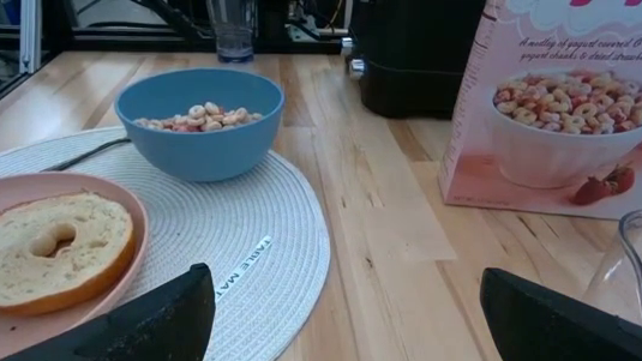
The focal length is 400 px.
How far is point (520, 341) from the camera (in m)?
0.091
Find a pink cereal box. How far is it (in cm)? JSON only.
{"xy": [571, 145], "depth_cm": 30.7}
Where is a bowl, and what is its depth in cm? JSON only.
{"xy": [198, 156], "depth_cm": 32.7}
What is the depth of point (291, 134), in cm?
46.3
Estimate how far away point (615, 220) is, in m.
0.355
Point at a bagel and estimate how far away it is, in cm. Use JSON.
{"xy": [47, 256], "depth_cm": 27.6}
